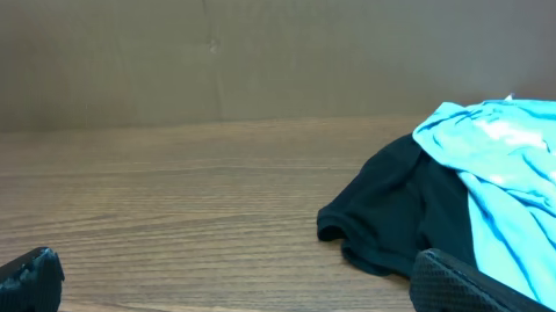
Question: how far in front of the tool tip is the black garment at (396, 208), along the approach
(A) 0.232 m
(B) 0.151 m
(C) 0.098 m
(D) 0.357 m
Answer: (A)

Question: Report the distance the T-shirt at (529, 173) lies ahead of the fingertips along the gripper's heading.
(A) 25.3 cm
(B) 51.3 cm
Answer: (A)

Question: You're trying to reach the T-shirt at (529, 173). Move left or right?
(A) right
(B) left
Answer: (A)

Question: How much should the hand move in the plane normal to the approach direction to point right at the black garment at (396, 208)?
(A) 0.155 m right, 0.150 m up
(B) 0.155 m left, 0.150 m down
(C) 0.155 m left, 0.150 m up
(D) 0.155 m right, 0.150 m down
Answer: (D)

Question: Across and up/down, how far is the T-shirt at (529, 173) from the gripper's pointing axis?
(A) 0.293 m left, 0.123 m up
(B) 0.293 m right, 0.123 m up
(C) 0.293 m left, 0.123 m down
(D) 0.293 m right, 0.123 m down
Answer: (D)

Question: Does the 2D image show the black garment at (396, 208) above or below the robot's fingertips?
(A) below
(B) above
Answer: (B)

